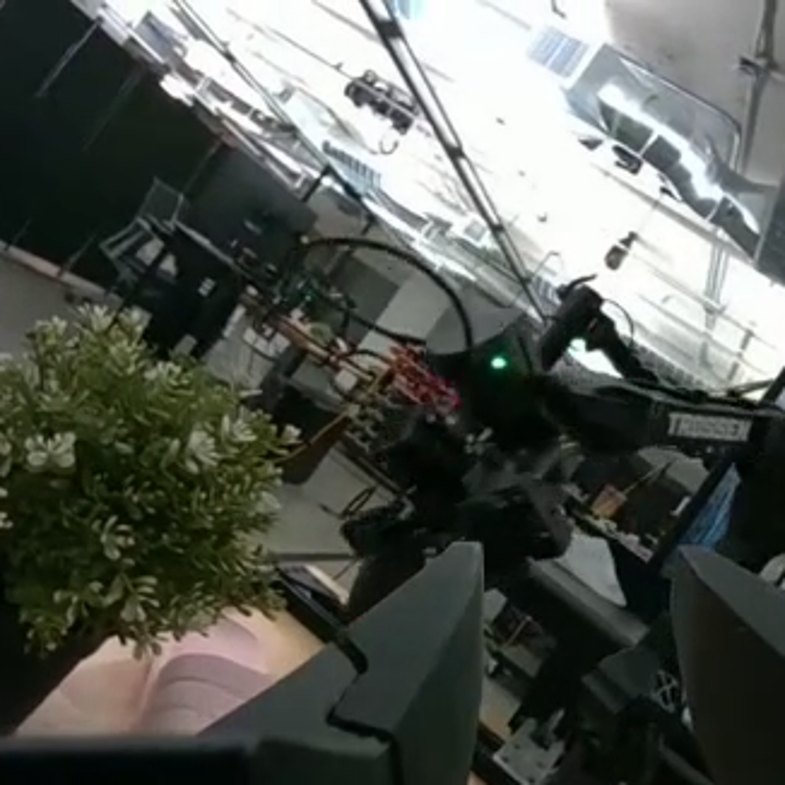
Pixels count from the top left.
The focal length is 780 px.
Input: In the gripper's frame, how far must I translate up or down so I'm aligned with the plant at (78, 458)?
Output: down 6.9 cm
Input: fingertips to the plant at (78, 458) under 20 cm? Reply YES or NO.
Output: NO
